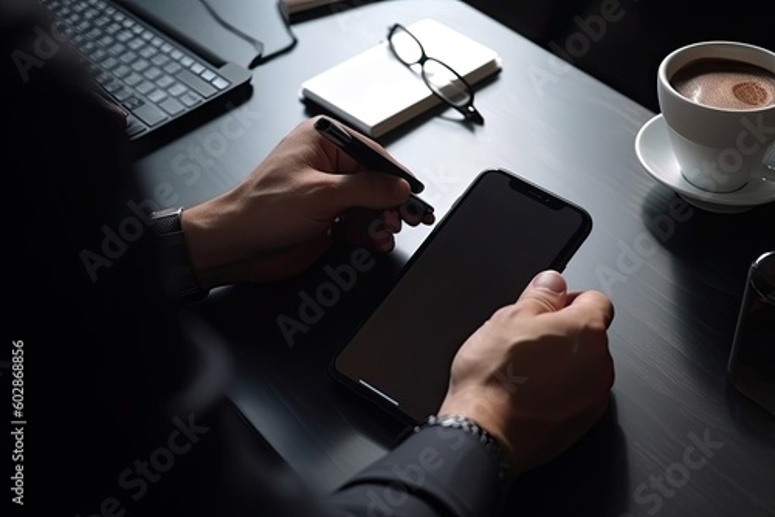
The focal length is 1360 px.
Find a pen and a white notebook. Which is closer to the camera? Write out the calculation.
Pen: pixel (365, 152), depth ≈ 83.2 cm
White notebook: pixel (396, 82), depth ≈ 96.0 cm
Compare the depths: 83.2 < 96.0
Answer: pen
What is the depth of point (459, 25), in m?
1.028
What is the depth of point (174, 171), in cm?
91.3
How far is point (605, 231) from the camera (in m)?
0.855
